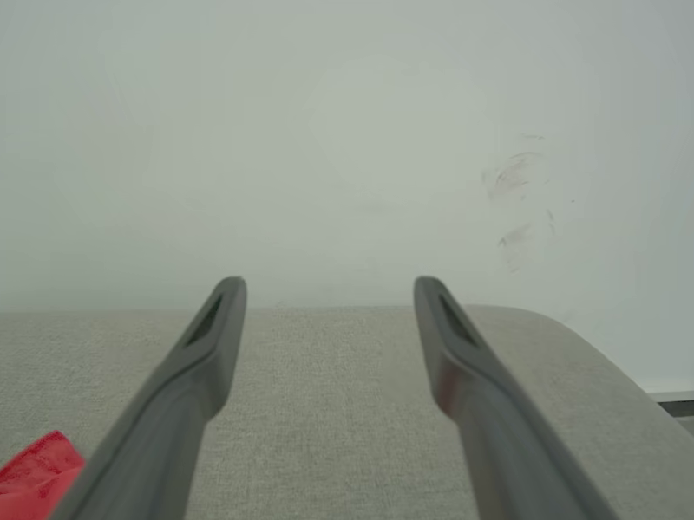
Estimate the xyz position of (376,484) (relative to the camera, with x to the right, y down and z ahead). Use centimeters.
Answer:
(1.8, 13.6, 25.3)

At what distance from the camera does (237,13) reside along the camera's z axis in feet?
1.620

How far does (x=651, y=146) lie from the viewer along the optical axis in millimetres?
607

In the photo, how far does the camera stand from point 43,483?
223 millimetres

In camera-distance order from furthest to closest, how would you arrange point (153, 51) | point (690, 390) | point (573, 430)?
point (690, 390) > point (153, 51) > point (573, 430)

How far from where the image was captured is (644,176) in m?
0.623

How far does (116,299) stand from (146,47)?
13.88 inches

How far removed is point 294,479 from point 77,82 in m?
0.529

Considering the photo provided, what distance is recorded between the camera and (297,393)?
1.042ft

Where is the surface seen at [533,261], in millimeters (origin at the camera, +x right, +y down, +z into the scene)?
(284, 2, 657)

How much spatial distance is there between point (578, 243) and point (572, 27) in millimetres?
301

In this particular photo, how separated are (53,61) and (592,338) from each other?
892 millimetres

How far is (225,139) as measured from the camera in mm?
546

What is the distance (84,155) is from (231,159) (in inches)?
7.56

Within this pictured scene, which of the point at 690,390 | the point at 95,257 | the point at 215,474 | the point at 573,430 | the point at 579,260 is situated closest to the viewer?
the point at 215,474

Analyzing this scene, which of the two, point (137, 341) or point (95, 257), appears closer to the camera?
point (137, 341)

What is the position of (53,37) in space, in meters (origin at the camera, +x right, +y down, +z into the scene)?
(-0.352, -0.268, 0.481)

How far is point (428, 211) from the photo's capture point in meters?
0.610

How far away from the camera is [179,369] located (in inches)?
3.09

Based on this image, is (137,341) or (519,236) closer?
(137,341)

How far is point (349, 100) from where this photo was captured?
0.543 meters

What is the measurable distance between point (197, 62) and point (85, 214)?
10.17 inches

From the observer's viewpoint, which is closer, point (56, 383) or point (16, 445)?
point (16, 445)
